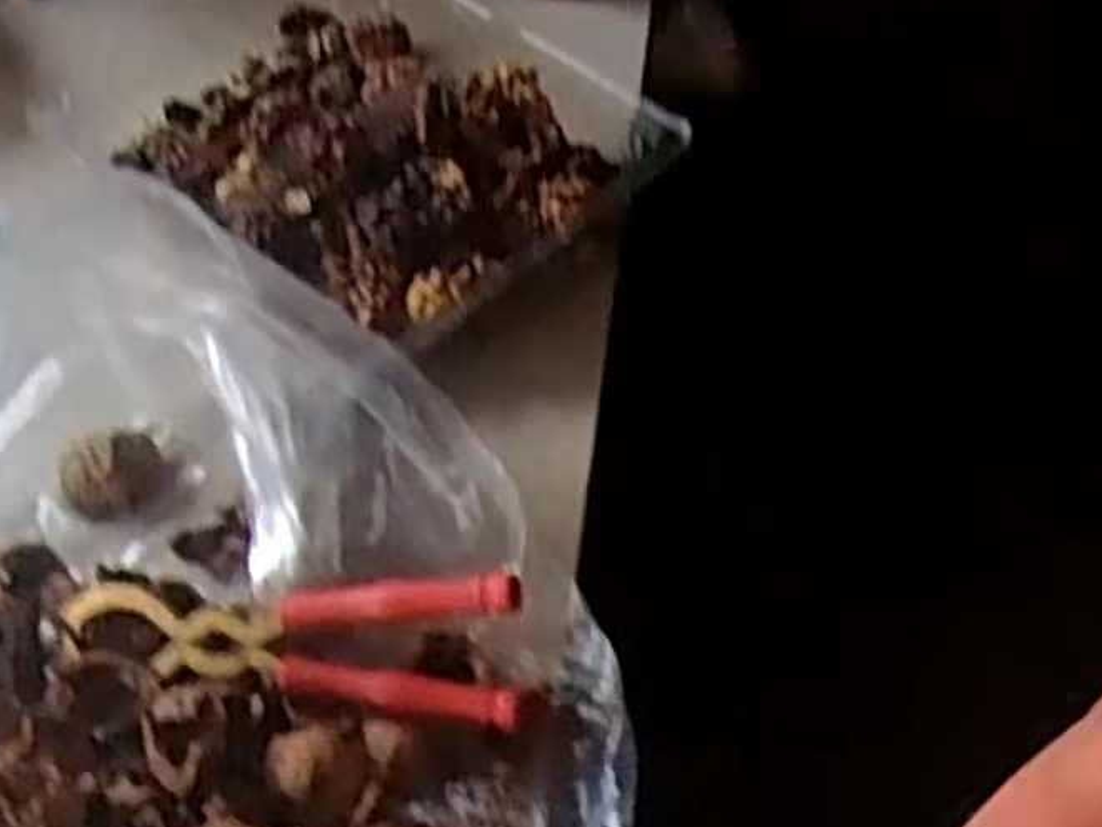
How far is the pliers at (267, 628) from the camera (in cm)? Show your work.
Edges: (58, 613), (522, 602)
True size across the view ~ 15.1 cm
Apparent size = sqrt((522 - 58)**2 + (613 - 602)**2) = 464 px
Focal length ~ 1340 px
Depth = focal length * true size / apparent size = 1340 * 15.1 / 464 = 43.6 cm
